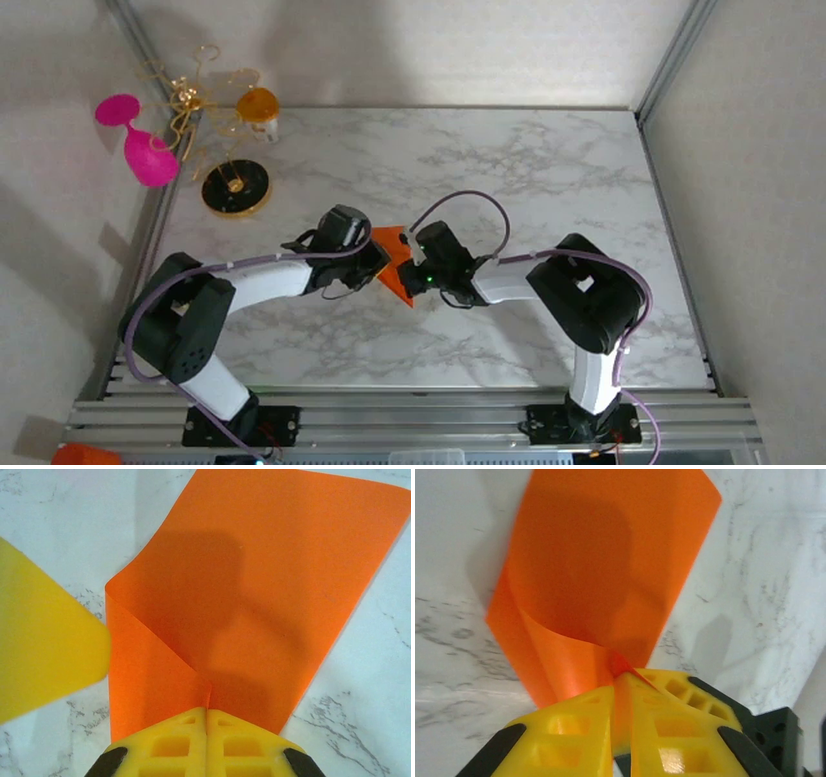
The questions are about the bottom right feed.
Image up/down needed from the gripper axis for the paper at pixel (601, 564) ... up
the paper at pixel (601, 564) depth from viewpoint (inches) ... 4
